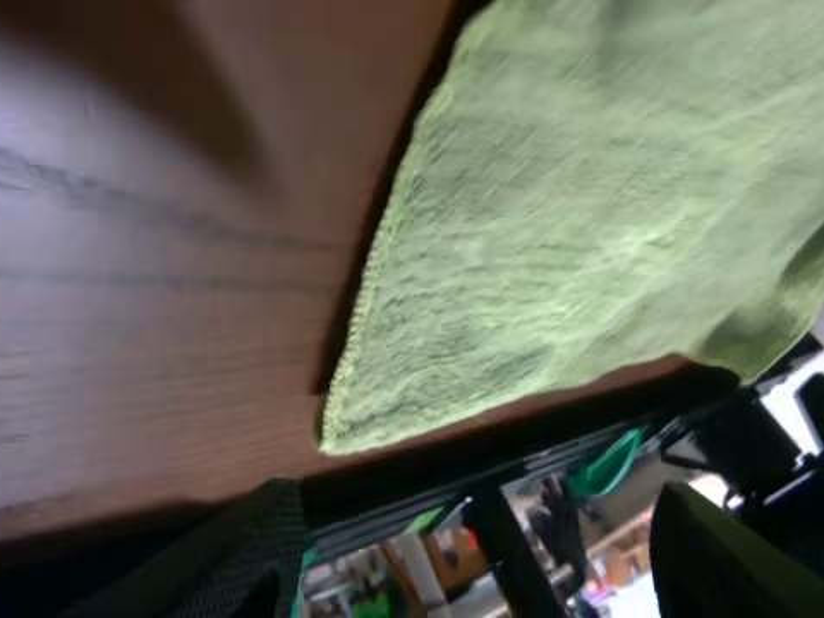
The fingertips will meet the lime-green cloth at (x=668, y=151) after a gripper-frame move of 5.6 centimetres to the right, 4.3 centimetres up and 8.9 centimetres forward.
